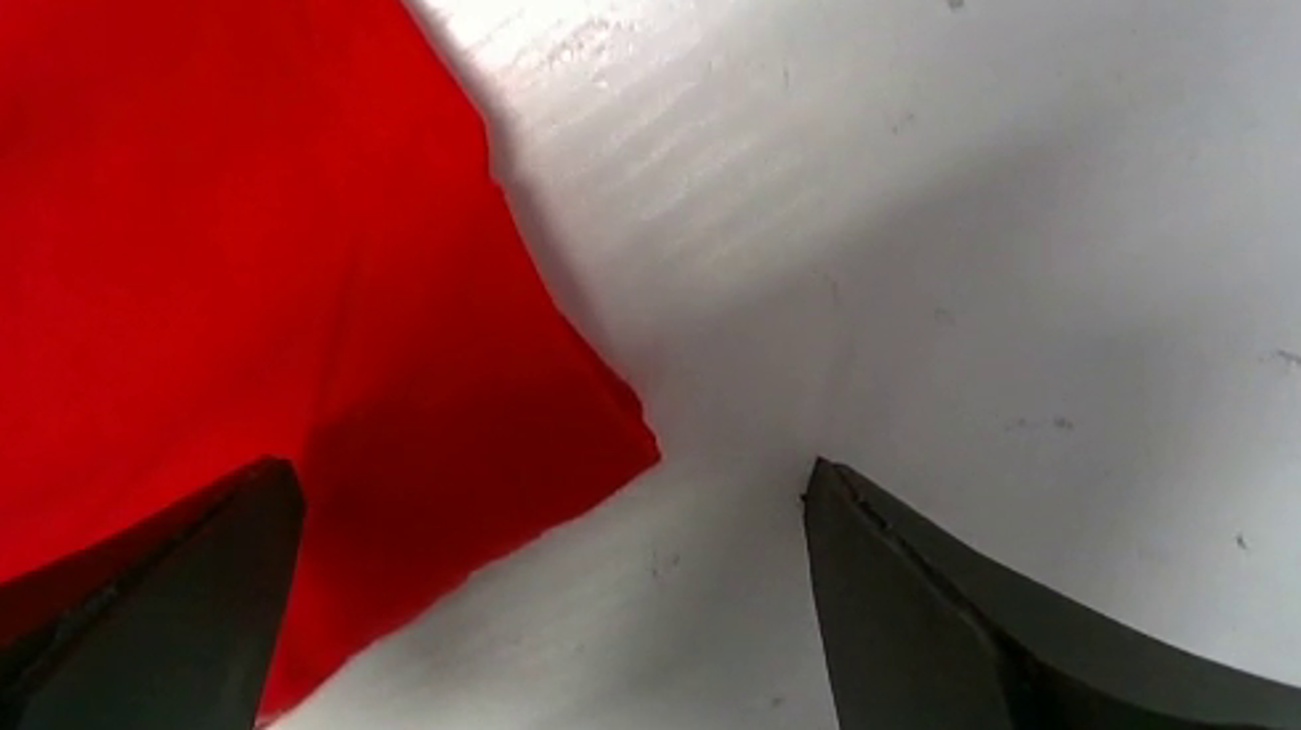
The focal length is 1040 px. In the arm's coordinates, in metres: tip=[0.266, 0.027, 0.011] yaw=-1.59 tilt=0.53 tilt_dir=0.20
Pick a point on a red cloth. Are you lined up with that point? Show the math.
Red cloth: pixel (126, 211)
Where the gripper would land: (552, 487)
Error right in the image ≈ -0.060 m
Error up in the image ≈ 0.038 m
Image right, in the arm's axes = (cos(yaw), sin(yaw)) = (cos(-1.59), sin(-1.59)) = (-0.019, -1.000)
Image up, in the arm's axes = (-sin(yaw), cos(yaw)) = (1.000, -0.019)
Move = error right × image right + error up × image up = -0.060 × (-0.019, -1.000) + 0.038 × (1.000, -0.019) = (0.039, 0.059) m
Goal = tip + move = (0.266, 0.027) + (0.039, 0.059) = (0.305, 0.086) m
Length of the move = √(0.039² + 0.059²) = 0.071 m
Lined up (within 0.02 m)? 0.071 ≥ 0.02, so no
